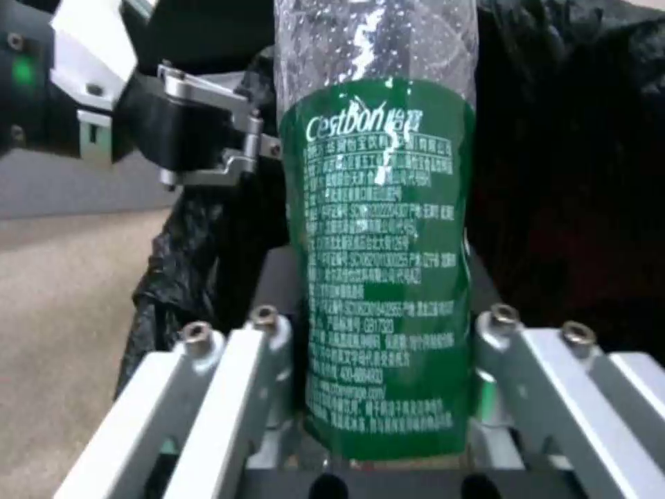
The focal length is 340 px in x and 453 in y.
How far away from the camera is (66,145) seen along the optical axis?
0.17 m

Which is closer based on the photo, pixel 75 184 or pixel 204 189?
pixel 204 189

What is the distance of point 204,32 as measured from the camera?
0.54 m

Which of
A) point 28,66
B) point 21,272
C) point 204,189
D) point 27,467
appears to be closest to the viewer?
point 28,66

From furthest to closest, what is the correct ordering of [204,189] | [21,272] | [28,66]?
[21,272] > [204,189] > [28,66]

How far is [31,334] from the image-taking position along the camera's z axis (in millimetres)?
511

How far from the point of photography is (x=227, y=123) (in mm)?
189

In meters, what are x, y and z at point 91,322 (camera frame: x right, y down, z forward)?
(-0.381, 0.085, 0.524)

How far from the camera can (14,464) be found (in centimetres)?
41.6

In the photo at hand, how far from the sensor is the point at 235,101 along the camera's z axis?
0.621 ft

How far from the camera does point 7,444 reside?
42.7cm

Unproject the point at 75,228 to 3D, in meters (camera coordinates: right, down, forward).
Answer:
(-0.488, -0.030, 0.627)

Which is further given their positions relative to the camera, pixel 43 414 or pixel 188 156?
pixel 43 414

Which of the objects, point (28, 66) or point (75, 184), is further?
point (75, 184)

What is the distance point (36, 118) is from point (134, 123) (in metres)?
0.04

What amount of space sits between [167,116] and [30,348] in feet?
1.72

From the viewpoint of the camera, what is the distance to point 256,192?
212 millimetres

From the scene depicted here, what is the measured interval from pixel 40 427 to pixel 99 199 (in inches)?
12.25

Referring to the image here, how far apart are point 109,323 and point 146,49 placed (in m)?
0.33

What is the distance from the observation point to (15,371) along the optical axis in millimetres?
479

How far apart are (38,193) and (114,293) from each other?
0.709 ft

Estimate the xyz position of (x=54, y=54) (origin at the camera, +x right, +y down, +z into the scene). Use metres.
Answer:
(-0.126, -0.066, 0.150)
